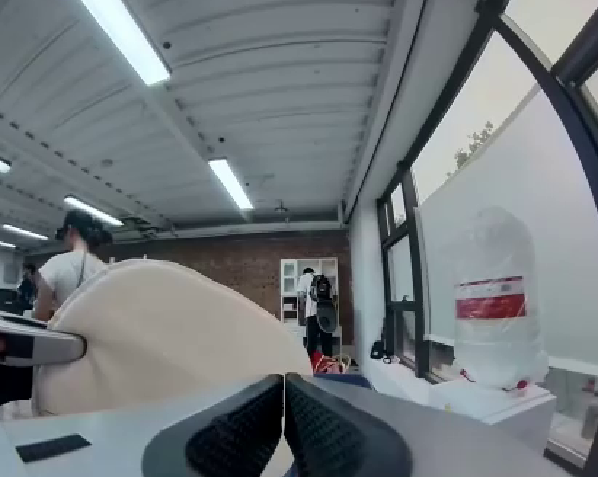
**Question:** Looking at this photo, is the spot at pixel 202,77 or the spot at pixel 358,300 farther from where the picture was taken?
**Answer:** the spot at pixel 358,300

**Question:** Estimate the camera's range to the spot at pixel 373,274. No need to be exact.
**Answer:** 300 centimeters

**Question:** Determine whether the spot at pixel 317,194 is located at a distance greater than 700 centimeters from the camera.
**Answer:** no

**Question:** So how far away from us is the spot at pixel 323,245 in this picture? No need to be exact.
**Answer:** 418 centimeters

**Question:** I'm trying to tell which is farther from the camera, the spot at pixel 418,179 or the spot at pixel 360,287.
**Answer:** the spot at pixel 360,287

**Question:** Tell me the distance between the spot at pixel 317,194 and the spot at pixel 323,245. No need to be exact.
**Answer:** 102 centimeters

